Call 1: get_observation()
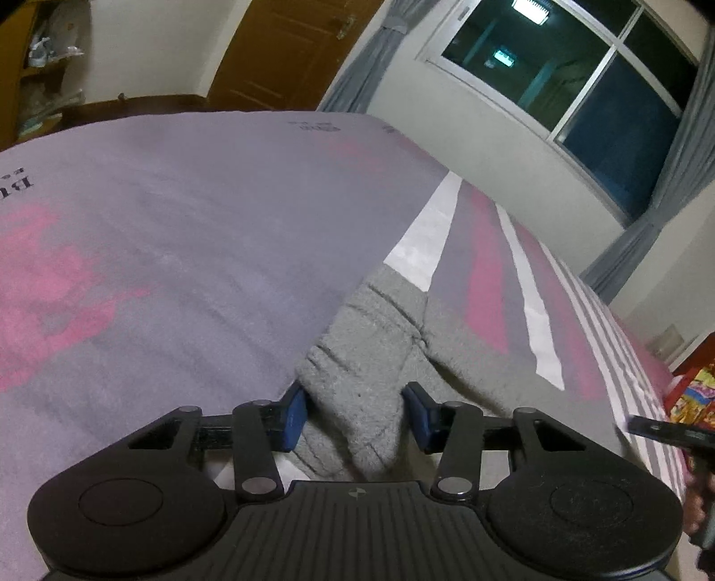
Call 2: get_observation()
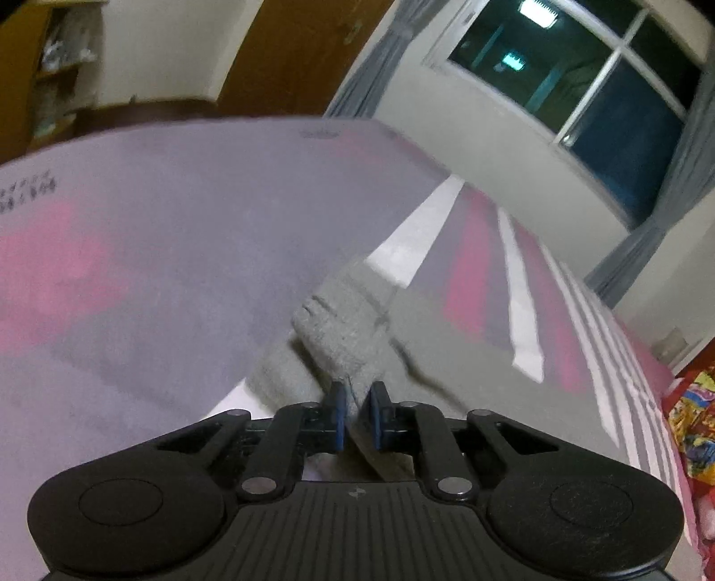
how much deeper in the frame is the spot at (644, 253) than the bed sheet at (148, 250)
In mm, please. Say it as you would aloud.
one thousand two hundred three millimetres
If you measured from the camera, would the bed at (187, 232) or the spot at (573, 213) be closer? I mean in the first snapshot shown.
the bed at (187, 232)
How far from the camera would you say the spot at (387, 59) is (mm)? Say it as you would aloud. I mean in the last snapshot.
one thousand four hundred eighteen millimetres
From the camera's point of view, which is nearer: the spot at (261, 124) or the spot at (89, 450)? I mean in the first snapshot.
the spot at (89, 450)
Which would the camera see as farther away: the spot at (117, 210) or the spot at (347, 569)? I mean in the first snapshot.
the spot at (117, 210)
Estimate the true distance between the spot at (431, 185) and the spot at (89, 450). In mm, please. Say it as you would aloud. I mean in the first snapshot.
seven hundred fifteen millimetres
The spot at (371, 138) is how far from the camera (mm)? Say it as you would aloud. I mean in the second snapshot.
eight hundred fourteen millimetres
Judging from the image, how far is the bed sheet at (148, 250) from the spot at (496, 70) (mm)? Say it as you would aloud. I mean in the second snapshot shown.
two thousand eight millimetres
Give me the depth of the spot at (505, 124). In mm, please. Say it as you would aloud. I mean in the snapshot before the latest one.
one thousand five hundred fifteen millimetres
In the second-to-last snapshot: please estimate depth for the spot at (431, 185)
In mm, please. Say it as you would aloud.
six hundred seventy-four millimetres
